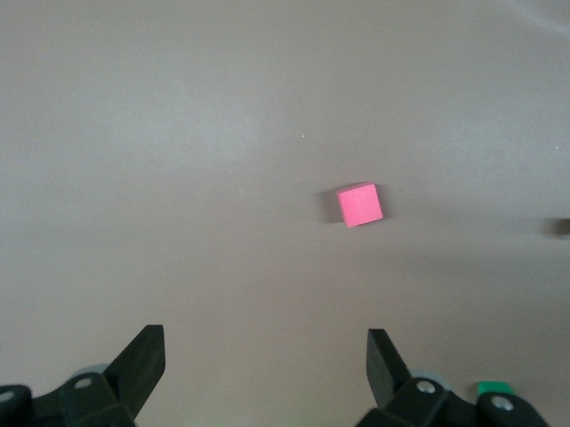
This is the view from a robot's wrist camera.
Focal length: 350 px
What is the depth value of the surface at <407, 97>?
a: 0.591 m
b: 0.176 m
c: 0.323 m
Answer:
a
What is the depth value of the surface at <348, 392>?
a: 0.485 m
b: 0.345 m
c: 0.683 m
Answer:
c
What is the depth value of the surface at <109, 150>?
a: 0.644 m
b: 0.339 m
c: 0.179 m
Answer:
a
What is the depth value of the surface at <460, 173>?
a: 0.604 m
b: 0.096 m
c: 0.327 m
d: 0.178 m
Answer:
a
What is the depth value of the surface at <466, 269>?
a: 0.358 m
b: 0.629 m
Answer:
b
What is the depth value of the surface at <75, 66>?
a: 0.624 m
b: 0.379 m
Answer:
a
